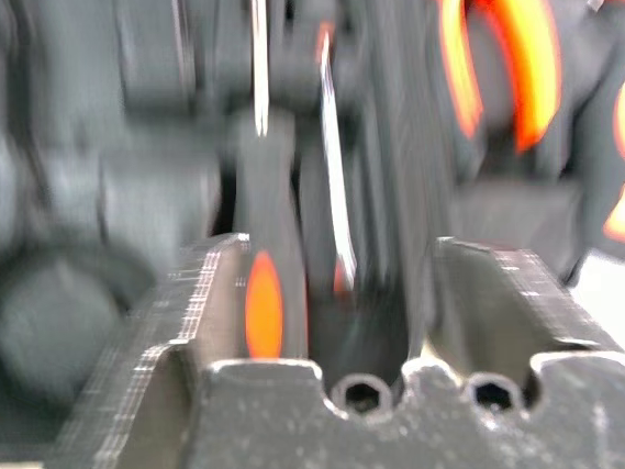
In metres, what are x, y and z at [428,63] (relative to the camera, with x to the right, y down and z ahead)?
(0.041, -0.060, 0.151)

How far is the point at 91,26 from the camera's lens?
14.1 cm

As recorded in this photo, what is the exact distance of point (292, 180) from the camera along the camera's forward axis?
0.453 feet

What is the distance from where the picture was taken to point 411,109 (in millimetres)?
145

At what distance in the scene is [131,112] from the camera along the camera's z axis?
0.136m

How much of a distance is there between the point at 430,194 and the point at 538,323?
8.2 cm

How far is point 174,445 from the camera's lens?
2.44 inches

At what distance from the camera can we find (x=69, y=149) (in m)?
0.129

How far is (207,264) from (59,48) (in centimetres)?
10.7

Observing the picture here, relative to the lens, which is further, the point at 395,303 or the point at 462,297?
the point at 395,303

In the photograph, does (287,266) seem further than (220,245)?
Yes

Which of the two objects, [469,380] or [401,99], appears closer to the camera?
[469,380]

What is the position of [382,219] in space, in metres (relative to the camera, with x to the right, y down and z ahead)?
(0.023, -0.005, 0.141)

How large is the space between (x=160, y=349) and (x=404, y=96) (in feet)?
0.387

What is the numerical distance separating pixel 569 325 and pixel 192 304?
2.22 inches

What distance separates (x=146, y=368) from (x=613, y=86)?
0.623ft

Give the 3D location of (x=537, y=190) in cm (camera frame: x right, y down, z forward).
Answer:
(8.0, -1.6, 15.4)

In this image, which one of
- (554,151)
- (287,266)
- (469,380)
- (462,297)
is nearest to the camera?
(469,380)

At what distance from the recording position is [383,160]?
0.143 m

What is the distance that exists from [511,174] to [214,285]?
124 mm

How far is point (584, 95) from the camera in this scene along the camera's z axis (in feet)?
0.535

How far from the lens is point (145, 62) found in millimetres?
135

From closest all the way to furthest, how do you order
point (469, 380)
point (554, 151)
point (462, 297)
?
point (469, 380) → point (462, 297) → point (554, 151)
